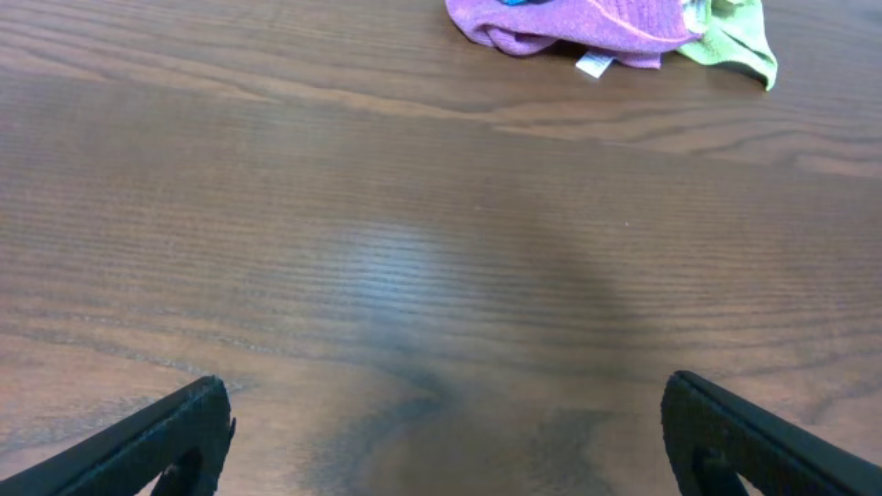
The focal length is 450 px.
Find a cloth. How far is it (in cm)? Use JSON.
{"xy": [636, 28], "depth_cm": 32.7}
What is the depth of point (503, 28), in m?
0.33
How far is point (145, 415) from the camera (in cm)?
7.7
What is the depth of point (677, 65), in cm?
37.3
